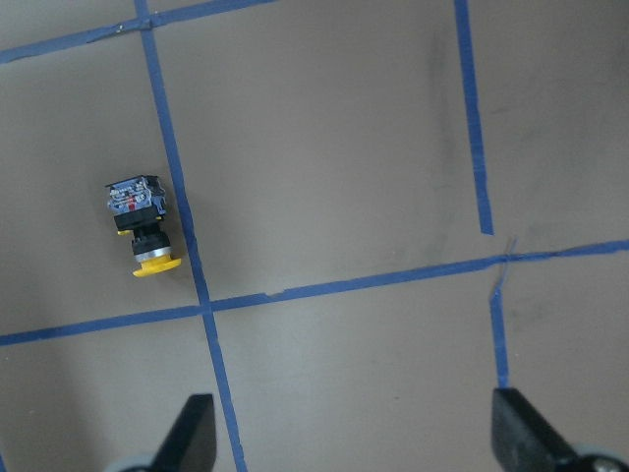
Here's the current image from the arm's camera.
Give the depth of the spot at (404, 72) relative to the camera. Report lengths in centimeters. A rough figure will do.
35 centimeters
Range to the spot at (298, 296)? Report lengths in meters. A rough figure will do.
0.39 meters
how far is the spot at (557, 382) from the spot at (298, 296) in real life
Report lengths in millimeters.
231 millimeters
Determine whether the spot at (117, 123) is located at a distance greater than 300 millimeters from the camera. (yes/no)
yes
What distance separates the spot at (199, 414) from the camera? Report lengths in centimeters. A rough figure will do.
13 centimeters
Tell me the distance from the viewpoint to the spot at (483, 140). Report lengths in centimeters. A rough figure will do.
35 centimeters
